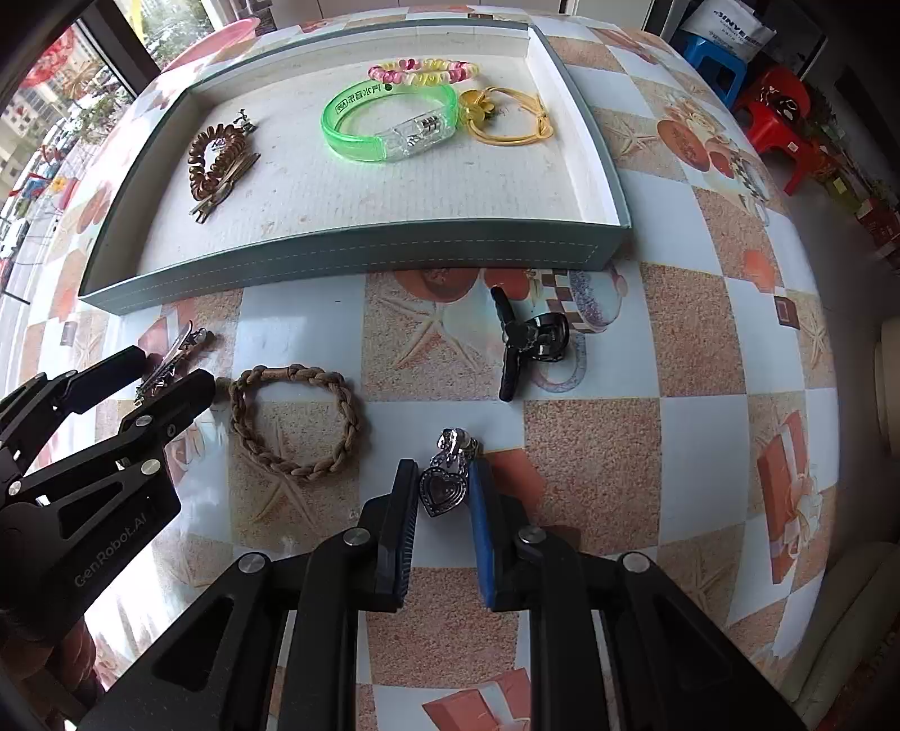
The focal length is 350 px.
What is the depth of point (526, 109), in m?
0.155
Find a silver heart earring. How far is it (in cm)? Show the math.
Location: (445, 484)
Edge pixels: (429, 516), (467, 433)
Span in pixels = sqrt((467 - 429)^2 + (516 - 433)^2) = 91 px
Actual span ≈ 3.5 cm
Depth = focal length * actual span / span in pixels = 350 * 3.5 / 91 = 13.5 cm
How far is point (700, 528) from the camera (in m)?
0.118
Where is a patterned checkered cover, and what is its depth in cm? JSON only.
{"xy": [675, 338], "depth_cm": 13.4}
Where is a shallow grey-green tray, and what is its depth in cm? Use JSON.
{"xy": [360, 256], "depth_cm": 12.7}
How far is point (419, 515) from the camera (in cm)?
12.6
